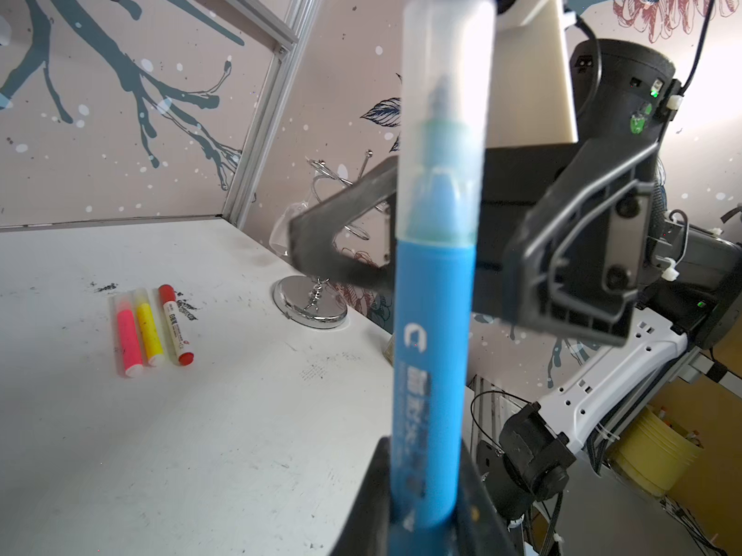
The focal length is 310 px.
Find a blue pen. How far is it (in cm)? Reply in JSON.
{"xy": [450, 28], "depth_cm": 4.5}
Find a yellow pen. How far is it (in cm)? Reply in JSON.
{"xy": [143, 307], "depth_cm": 41.3}
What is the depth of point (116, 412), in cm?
30.9
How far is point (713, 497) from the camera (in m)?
0.684
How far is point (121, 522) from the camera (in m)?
0.249
